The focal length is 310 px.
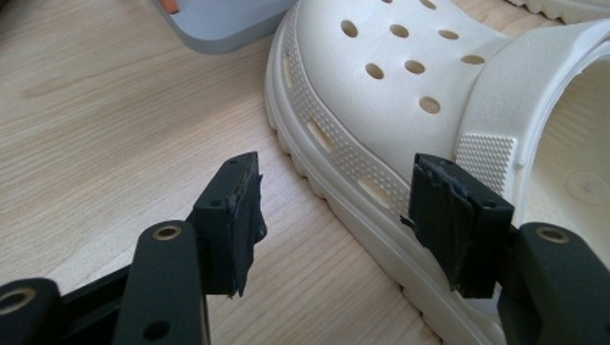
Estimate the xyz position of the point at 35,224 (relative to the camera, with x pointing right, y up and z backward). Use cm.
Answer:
(-12.7, -2.5, -14.6)

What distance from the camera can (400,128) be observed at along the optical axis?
0.396 ft

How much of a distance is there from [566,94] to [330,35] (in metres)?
0.10

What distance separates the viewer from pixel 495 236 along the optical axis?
0.228 ft

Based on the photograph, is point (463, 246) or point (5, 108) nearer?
point (463, 246)

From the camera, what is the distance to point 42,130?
162 millimetres

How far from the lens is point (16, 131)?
6.30 inches

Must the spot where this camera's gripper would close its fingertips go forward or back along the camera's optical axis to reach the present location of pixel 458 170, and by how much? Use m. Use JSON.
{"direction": "back", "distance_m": 0.020}

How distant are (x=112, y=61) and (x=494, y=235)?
0.21 m

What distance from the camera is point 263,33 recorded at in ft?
0.67

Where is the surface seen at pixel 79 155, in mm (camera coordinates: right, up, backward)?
(-117, 9, -161)

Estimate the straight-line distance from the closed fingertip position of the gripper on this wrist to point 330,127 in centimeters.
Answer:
3.6

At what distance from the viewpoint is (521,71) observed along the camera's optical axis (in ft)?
0.32

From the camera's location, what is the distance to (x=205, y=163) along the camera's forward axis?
16.9 centimetres

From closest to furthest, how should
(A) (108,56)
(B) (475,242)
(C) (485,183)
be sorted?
(B) (475,242) → (C) (485,183) → (A) (108,56)

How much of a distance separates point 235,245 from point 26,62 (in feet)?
0.62

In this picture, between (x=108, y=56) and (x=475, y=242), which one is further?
(x=108, y=56)

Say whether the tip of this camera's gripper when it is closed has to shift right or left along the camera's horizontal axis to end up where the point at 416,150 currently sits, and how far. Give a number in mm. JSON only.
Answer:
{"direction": "right", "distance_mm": 32}

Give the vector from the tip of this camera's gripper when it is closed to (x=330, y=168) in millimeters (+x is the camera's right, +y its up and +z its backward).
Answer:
(2, 4, -39)

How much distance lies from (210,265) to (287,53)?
0.387 ft

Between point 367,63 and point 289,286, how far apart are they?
11.0cm

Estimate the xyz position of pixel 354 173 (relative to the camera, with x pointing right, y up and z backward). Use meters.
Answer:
(0.022, 0.000, -0.140)

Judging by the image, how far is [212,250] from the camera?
0.241ft

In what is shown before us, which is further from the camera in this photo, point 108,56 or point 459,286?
point 108,56

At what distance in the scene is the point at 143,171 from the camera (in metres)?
0.16

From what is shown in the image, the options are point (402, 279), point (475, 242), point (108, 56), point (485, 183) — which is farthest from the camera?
point (108, 56)

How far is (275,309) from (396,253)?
6.3 cm
